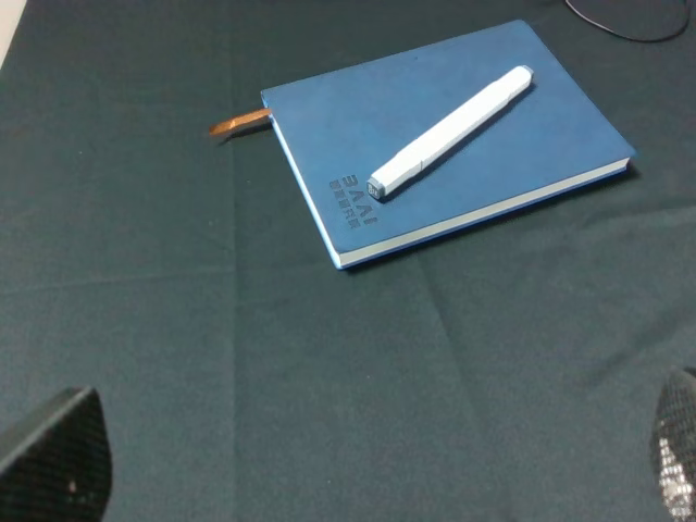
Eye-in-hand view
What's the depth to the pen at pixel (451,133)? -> Its depth is about 42.3 cm.
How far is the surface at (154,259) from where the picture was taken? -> The surface at (154,259) sits about 40.6 cm away.
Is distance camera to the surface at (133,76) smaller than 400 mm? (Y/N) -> N
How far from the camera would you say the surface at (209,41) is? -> 52.3 cm, roughly.
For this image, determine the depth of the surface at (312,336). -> About 37.5 cm.
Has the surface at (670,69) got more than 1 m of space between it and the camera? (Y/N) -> N
